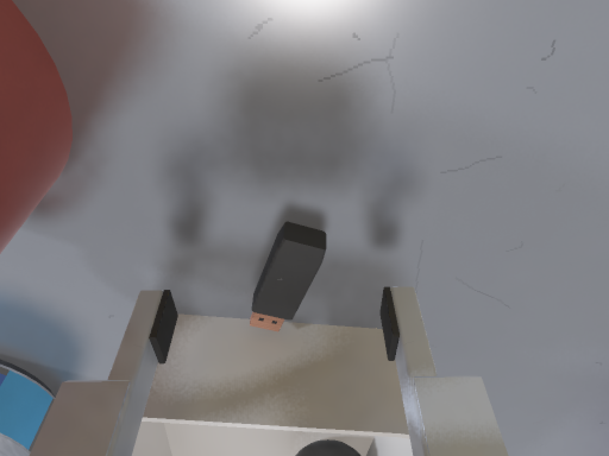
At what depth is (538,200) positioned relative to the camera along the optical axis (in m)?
0.140

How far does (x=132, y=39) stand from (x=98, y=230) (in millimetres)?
70

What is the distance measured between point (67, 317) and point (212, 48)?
0.135 metres

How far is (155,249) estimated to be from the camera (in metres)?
0.158

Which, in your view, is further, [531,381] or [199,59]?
[531,381]

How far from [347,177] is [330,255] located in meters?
0.034

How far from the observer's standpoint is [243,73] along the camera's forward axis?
0.376 ft

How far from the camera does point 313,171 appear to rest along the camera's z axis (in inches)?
5.29

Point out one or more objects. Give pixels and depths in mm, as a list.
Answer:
- plug (287, 274): 150 mm

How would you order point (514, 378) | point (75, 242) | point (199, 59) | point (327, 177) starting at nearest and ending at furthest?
point (199, 59)
point (327, 177)
point (75, 242)
point (514, 378)

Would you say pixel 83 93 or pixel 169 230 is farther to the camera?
pixel 169 230

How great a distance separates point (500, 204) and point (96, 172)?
0.415 feet

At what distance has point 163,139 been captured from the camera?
128 mm

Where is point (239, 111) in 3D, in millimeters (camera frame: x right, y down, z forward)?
(-18, -32, 122)

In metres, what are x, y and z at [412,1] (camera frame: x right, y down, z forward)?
(0.025, -0.052, 0.103)

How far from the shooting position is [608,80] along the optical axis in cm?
11.4

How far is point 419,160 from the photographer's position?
0.430 feet

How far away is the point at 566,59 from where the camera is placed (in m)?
0.111
